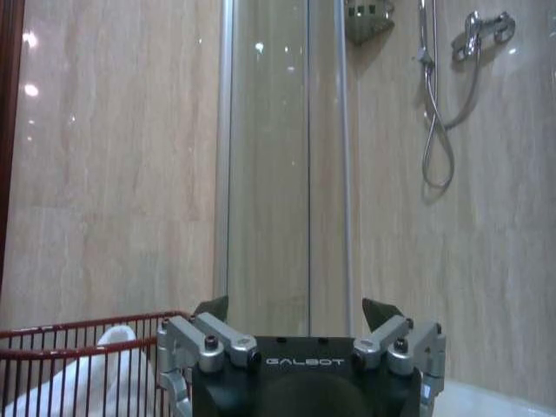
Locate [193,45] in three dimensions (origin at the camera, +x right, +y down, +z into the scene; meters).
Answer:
(-0.289, -0.407, 0.913)

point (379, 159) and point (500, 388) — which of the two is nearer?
point (500, 388)

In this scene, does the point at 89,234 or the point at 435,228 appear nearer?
the point at 89,234

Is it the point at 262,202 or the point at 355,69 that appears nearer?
the point at 262,202

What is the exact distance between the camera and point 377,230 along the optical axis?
1.39 meters

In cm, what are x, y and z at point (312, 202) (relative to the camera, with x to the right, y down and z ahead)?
(7.0, -1.7, 66.1)

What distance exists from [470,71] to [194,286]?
4.078 feet

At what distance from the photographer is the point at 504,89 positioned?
1.08 metres

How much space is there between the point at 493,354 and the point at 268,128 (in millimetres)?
1013

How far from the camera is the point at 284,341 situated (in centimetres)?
15.4

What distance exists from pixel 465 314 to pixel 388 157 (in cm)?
61.0

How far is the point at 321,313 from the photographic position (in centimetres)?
62.4

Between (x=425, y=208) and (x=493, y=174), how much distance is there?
264 mm

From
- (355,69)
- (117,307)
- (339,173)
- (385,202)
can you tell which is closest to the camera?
(339,173)

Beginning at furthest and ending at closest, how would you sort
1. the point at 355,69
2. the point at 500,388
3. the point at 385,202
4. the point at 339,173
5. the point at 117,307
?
1. the point at 355,69
2. the point at 385,202
3. the point at 500,388
4. the point at 117,307
5. the point at 339,173

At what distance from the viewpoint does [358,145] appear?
1.50 metres

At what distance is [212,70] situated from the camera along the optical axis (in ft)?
3.13

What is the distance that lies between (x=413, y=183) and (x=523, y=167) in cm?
38.3

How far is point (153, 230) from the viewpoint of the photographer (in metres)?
0.78

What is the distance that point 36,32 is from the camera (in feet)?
2.17

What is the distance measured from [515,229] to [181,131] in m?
1.19

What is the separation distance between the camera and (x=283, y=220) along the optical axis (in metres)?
0.73

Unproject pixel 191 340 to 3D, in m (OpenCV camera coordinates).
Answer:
(-0.047, 0.050, 0.147)
